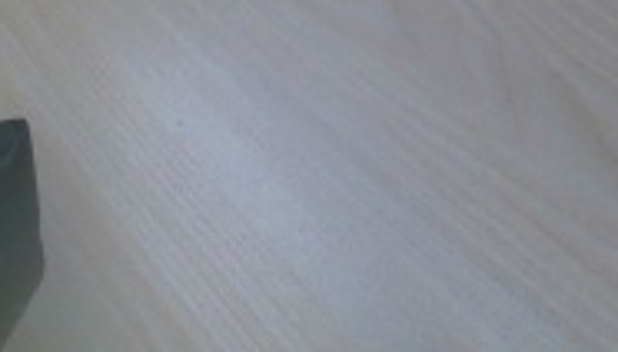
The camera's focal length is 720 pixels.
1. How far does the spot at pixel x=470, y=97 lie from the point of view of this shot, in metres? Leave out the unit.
0.203
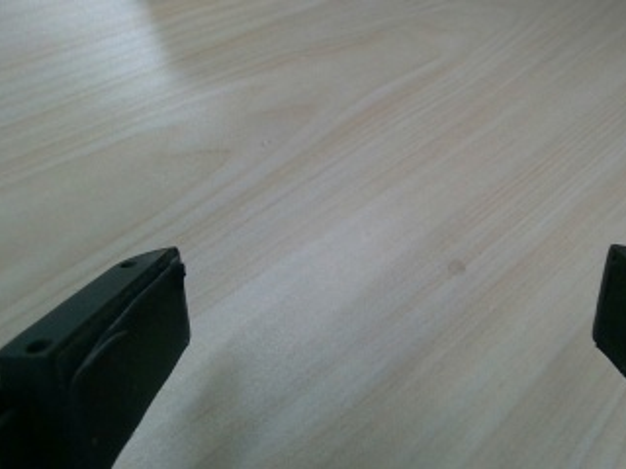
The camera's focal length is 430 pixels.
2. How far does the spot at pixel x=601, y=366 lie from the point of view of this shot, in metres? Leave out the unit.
0.132
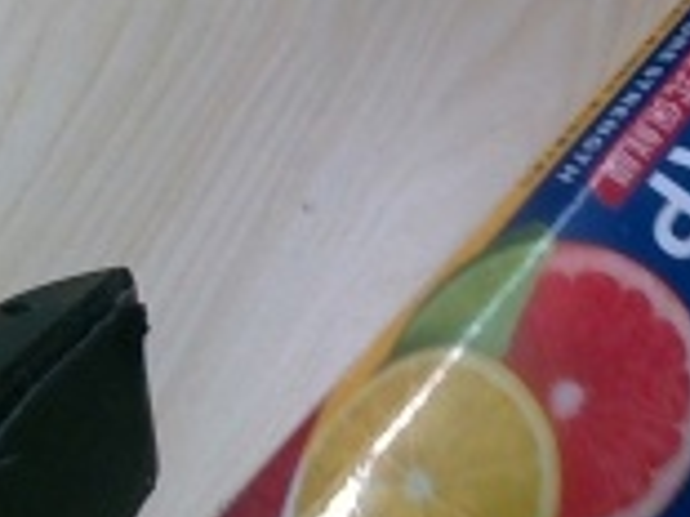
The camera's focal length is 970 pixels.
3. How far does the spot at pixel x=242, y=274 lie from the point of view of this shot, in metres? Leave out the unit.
0.267
